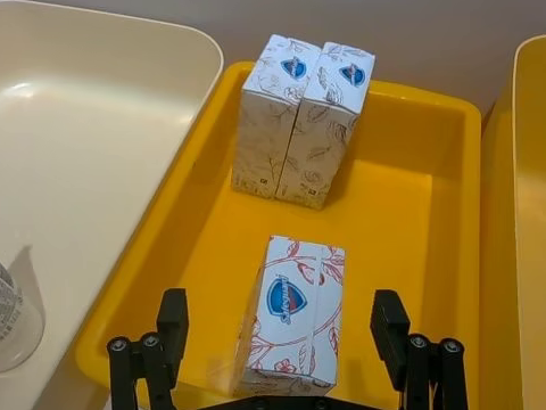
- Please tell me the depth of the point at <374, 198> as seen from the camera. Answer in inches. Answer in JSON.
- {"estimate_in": 13.6}
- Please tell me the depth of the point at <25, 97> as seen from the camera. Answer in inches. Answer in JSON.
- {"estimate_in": 16.1}
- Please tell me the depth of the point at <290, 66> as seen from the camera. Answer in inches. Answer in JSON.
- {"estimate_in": 10.9}
